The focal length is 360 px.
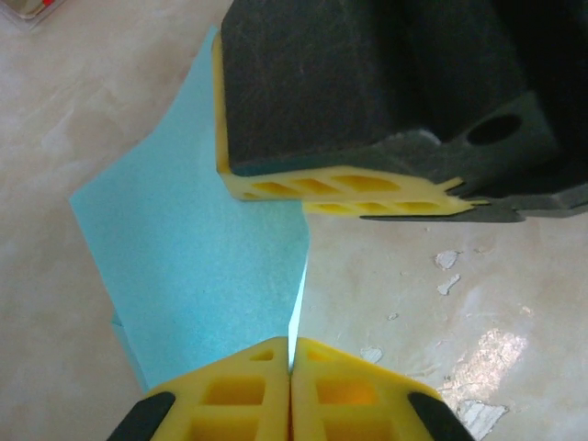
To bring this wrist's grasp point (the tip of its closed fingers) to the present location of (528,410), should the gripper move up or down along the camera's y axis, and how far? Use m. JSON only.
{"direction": "down", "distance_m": 0.033}

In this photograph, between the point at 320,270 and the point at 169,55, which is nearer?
the point at 320,270

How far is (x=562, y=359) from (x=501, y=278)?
3.5 cm

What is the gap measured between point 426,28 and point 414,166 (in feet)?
0.06

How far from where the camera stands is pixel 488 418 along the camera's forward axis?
0.419ft

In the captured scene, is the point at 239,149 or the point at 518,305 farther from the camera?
the point at 518,305

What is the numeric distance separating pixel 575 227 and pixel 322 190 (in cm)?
13.0

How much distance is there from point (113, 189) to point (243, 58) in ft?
0.35

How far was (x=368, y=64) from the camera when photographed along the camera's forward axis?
0.04 meters

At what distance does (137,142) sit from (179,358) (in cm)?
9.2

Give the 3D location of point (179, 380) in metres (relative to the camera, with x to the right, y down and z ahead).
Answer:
(-0.021, 0.030, 0.069)

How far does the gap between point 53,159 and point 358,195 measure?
0.478 feet

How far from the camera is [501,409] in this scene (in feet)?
0.42

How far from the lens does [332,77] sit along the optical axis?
0.162ft

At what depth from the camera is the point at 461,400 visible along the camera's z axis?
12.9 centimetres

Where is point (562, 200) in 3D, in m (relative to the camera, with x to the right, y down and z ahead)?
(0.040, -0.003, 0.052)

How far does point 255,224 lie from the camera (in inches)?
5.50

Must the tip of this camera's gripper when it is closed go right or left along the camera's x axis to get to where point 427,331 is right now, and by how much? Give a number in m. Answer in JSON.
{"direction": "right", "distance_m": 0.052}

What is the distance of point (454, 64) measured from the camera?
4.3cm

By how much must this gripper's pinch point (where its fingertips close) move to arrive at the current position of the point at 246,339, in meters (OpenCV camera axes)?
(-0.016, 0.008, 0.039)

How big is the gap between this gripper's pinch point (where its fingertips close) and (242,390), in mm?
23

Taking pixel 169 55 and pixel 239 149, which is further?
pixel 169 55

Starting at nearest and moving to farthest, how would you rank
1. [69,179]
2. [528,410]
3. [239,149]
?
[239,149], [528,410], [69,179]

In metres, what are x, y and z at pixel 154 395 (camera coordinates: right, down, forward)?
(-0.024, 0.031, 0.064)

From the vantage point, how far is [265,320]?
0.14 metres

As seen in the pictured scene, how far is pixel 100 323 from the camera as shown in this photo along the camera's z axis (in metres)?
0.14

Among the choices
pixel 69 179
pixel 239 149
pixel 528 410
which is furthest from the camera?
pixel 69 179
